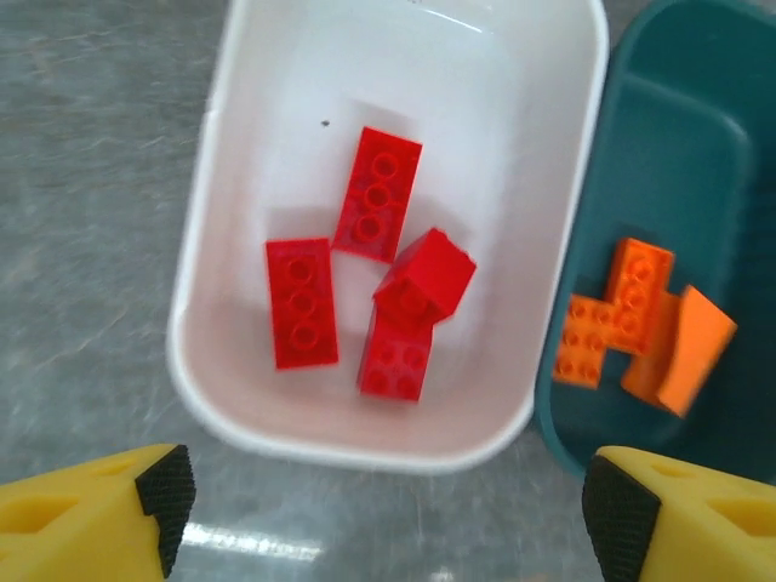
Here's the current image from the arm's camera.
### How far do I shift left or right to line up with the white tub at (x=218, y=364)?
Left by 8.1 cm

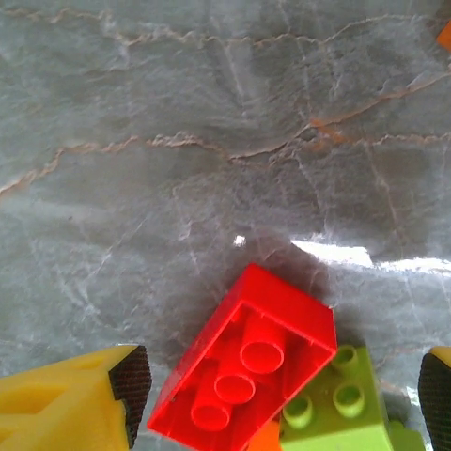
### How far do I shift left or right to line up with the upside-down red brick at (x=241, y=372)?
Left by 1.2 cm

